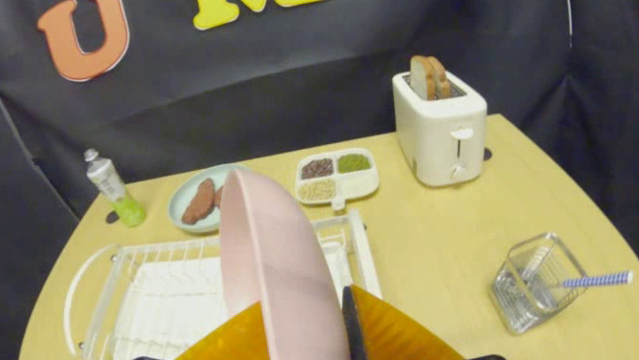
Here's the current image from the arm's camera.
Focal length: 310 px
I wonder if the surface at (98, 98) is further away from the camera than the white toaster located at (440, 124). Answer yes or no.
yes
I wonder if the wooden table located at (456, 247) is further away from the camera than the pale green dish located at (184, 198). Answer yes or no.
no
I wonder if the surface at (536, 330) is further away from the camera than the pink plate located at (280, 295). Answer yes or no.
yes
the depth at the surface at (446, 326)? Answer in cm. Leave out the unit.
32.1
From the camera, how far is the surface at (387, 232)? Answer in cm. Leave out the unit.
48.5
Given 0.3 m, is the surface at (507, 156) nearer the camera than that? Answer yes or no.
no
